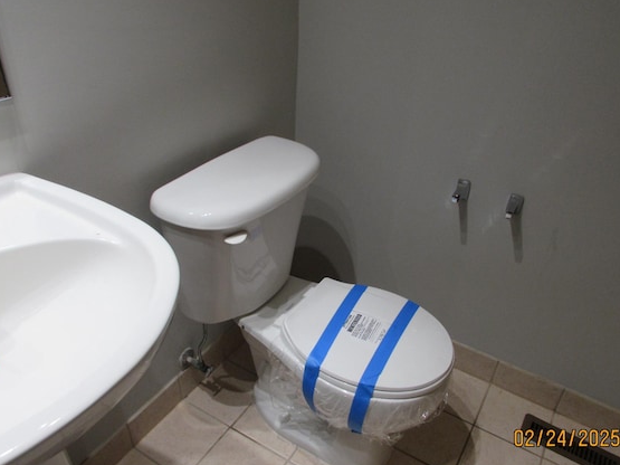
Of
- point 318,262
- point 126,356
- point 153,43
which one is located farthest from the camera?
point 318,262

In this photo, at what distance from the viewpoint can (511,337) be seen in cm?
144

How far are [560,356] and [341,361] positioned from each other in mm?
732

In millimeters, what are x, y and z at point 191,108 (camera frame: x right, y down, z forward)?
(-270, -281, 1116)

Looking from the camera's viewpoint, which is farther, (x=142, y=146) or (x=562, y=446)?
(x=562, y=446)

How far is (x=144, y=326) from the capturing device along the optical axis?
0.55 metres

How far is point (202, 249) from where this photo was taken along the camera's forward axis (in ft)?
3.33

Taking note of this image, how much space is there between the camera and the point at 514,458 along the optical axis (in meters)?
1.33

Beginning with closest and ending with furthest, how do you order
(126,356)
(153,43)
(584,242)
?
(126,356), (153,43), (584,242)

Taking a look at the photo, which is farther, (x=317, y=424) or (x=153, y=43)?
(x=317, y=424)

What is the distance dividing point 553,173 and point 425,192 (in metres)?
0.33

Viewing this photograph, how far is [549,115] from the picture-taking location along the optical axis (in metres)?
1.12

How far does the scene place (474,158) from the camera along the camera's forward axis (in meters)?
1.25

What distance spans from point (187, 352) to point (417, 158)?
850 millimetres

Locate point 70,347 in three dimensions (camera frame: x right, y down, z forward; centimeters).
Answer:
(-32, 15, 65)

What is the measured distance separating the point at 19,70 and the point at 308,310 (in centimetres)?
75

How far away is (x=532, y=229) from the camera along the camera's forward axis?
126 cm

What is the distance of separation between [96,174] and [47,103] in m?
0.17

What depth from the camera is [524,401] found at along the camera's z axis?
150cm

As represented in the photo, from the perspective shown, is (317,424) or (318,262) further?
(318,262)

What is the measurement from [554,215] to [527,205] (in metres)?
0.07

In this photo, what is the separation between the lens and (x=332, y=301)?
47.1 inches

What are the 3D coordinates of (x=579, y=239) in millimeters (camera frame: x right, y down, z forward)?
(667, 18, 1206)
